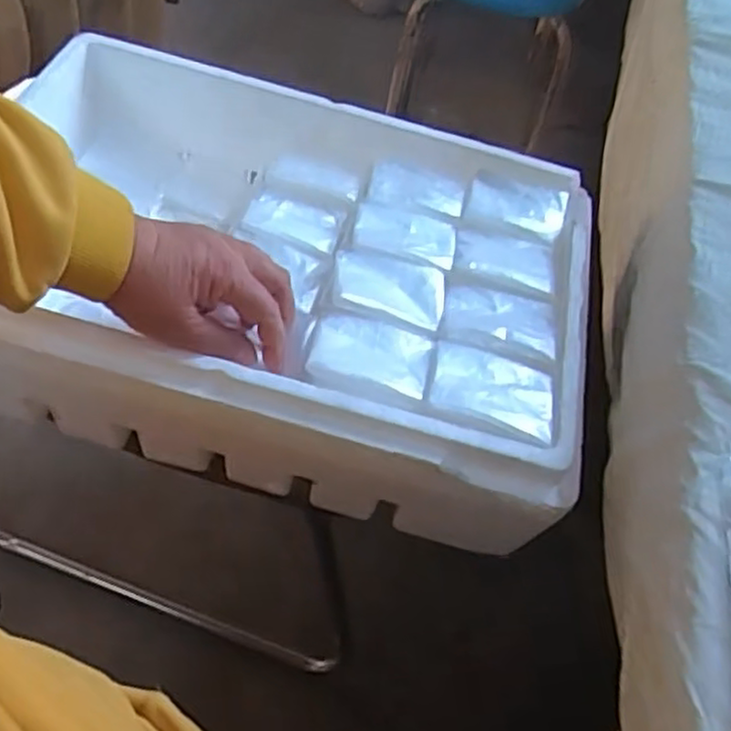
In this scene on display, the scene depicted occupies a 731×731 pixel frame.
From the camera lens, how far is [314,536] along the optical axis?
0.961 meters

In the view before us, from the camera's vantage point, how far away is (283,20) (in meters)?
1.657

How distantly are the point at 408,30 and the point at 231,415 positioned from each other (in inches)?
33.78

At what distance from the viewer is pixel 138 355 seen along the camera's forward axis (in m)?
0.456

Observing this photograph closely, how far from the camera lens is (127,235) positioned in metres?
0.420

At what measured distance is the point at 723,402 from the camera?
407mm

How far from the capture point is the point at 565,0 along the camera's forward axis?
1.086 meters

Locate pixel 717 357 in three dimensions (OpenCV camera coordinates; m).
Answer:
(0.211, -0.005, 0.432)

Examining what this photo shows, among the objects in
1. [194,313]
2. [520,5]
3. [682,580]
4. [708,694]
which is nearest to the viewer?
[708,694]

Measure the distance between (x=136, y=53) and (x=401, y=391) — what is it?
0.395 metres

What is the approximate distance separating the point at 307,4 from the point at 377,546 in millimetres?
1267

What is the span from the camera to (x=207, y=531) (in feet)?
3.232

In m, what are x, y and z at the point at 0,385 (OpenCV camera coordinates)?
(-0.254, 0.014, 0.503)

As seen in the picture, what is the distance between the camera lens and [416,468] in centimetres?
45.9

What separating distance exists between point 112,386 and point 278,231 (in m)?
0.187

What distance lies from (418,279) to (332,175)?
5.48 inches

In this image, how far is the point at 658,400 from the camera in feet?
1.443

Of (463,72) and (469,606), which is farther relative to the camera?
(463,72)

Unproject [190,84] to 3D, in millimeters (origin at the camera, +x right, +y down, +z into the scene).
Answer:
(-153, -246, 633)

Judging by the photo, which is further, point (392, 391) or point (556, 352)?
point (556, 352)

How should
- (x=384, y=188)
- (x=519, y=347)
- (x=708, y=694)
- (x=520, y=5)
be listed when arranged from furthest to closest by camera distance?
(x=520, y=5)
(x=384, y=188)
(x=519, y=347)
(x=708, y=694)

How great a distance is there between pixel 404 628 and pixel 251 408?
0.576 meters

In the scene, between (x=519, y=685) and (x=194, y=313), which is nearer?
(x=194, y=313)
